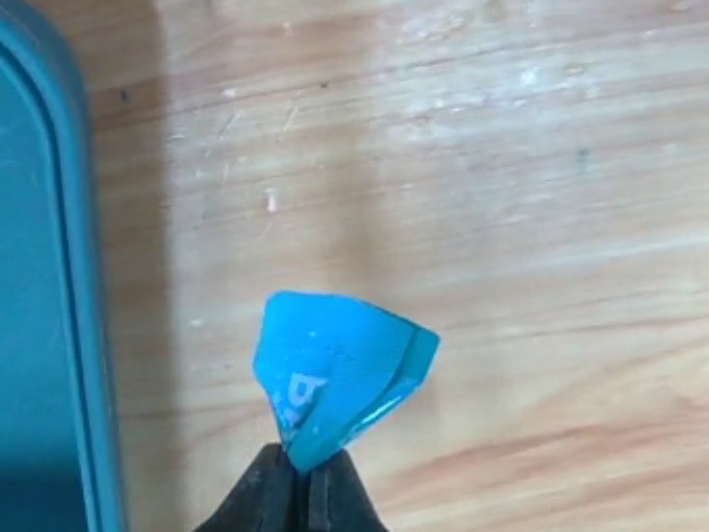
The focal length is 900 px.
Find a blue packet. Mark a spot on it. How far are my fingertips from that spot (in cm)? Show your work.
Where the fingertips would meet: pixel (305, 470), depth ≈ 14.9 cm
Blue packet: pixel (340, 357), depth ≈ 12.9 cm
Forward = object depth - fingertip depth = 12.9 - 14.9 = -2.0 cm
Right of the fingertips ≈ 0.6 cm
Down from the fingertips ≈ -1.9 cm
Straight-line distance = sqrt(forward^2 + right^2 + down^2) = sqrt((-2.0)^2 + 0.6^2 + (-1.9)^2) = 2.8 cm
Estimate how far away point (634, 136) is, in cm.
15.7
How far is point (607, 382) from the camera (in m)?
0.185
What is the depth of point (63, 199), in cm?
13.7
